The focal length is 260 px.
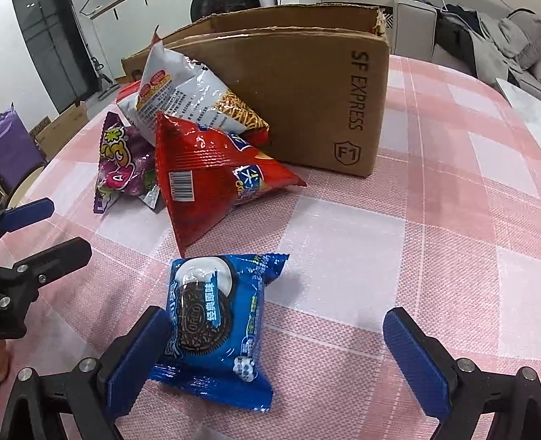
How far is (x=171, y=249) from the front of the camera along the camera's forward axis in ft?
0.560

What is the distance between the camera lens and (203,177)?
0.146 meters

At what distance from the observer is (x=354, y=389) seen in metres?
0.105

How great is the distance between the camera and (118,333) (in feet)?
0.446

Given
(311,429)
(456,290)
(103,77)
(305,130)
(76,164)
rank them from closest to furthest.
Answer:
(311,429) → (456,290) → (305,130) → (76,164) → (103,77)

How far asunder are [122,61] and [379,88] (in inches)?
8.04

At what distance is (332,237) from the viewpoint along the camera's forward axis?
161mm

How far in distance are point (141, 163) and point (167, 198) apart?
7.5cm

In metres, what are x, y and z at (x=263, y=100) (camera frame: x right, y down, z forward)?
(-0.005, -0.082, 0.166)

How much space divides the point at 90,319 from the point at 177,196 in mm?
110

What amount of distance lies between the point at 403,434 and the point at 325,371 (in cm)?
5.7

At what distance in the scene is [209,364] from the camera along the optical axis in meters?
0.099

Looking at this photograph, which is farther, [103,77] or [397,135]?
[103,77]

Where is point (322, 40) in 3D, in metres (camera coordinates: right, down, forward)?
(0.028, -0.100, 0.118)

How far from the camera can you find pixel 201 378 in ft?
0.336

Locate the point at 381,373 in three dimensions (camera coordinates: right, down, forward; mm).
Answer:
(56, 77, 107)

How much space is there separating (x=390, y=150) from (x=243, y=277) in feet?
0.571

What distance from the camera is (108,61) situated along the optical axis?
6.855 feet

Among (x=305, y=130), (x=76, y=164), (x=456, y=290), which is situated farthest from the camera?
(x=76, y=164)

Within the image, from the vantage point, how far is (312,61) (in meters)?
0.131

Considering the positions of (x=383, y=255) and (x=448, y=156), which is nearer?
(x=383, y=255)

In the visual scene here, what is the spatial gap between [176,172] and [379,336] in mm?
144

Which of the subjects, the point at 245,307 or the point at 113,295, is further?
the point at 113,295
